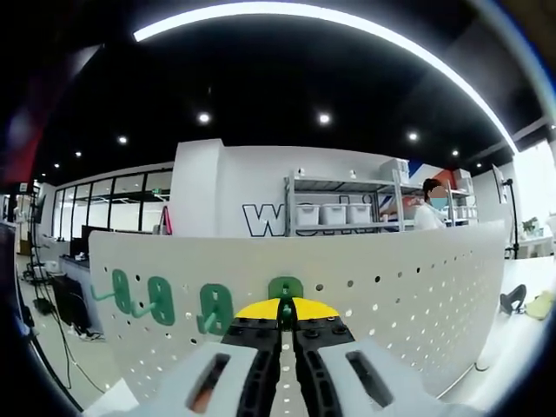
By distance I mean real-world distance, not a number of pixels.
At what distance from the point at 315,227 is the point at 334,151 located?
151.1 cm

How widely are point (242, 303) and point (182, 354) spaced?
0.09m

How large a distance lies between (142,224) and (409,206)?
493.4cm

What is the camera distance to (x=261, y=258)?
127 mm

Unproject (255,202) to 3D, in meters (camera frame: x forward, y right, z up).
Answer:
(2.577, -0.380, 0.136)

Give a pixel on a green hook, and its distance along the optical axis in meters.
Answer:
[284,287], 0.124 meters

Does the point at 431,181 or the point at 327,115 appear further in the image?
the point at 327,115

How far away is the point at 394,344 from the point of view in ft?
0.40

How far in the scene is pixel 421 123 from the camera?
2.27 metres

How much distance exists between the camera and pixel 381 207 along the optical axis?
267.3cm

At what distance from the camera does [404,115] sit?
2.20 metres

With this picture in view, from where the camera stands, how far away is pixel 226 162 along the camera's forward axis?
2.63 meters

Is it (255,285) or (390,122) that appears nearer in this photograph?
(255,285)

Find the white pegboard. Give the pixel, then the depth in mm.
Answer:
(417, 278), 134 mm

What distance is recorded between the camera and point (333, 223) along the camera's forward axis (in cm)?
205.8

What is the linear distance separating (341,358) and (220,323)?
10.1 cm

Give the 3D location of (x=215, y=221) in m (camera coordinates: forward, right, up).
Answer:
(2.300, -0.890, -0.113)

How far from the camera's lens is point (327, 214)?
2.06 m

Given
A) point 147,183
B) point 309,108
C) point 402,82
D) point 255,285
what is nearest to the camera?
point 255,285
